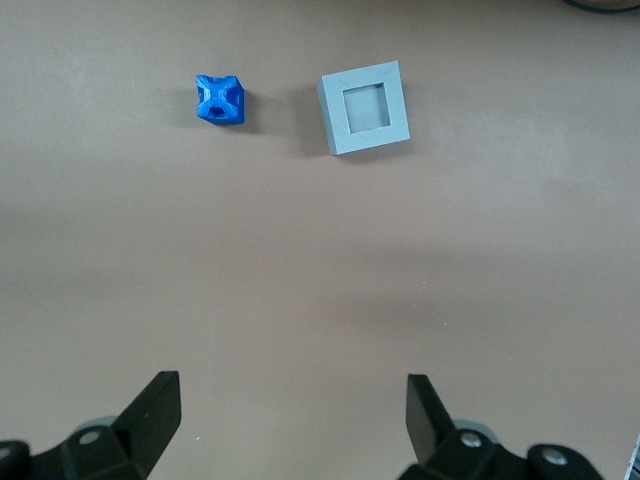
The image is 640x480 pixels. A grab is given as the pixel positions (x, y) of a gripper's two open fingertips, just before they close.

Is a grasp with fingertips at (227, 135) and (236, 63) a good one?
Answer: Yes

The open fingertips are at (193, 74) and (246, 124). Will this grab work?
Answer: Yes

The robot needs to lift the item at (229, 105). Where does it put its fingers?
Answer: [[191, 99], [248, 100]]

